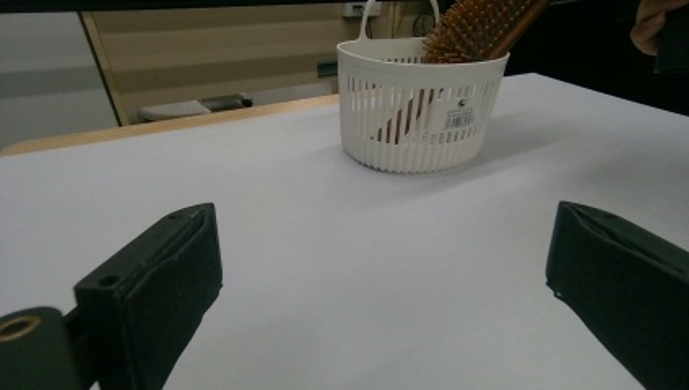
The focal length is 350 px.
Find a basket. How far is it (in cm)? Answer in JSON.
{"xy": [418, 114], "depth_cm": 29.5}
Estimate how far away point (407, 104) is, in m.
0.289
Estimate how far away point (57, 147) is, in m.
0.412
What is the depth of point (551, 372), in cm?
17.2
